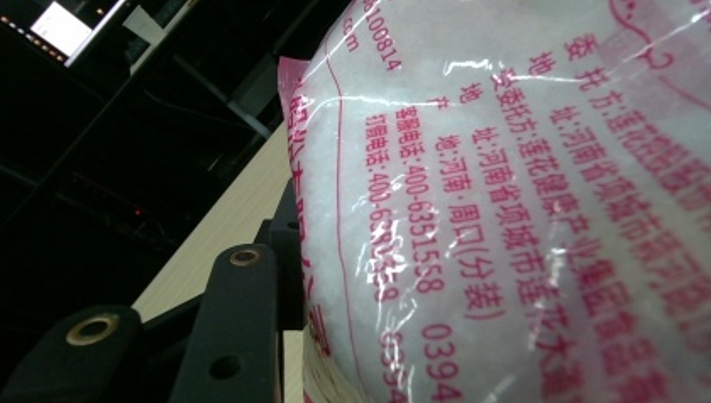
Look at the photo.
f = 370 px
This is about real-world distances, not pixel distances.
What is the direct line distance between pixel 88,46 and pixel 193,226? roughly 0.87 m
Estimate how far from the lens pixel 176,166 is. roughly 1.54 m
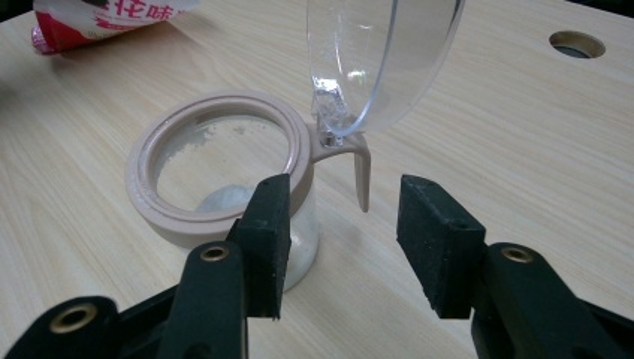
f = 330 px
What is the direct line distance between pixel 350,277 and the jar located at 225,160? roughly 0.10 m
Estimate how far from the lens the jar located at 225,160 is. roughly 0.18 m
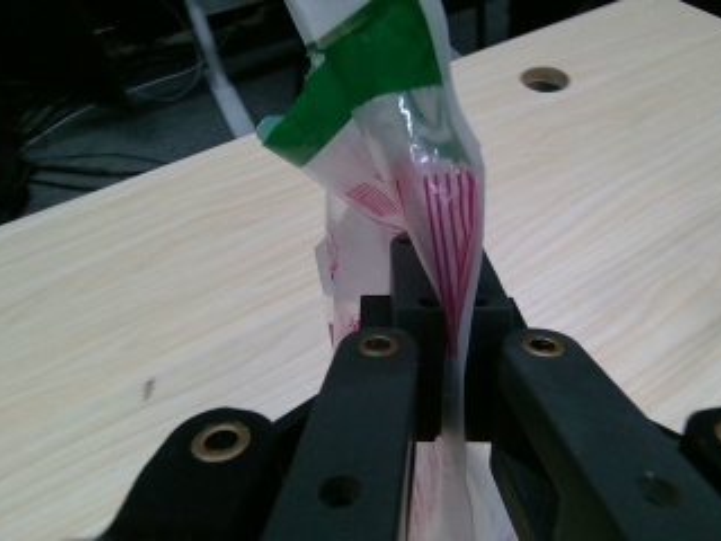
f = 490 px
What is the direct line distance between the pouch located at 395,145 and pixel 248,348? roughly 0.27 m
Estimate how far from the lens the pouch located at 395,145 is. roughly 0.09 m
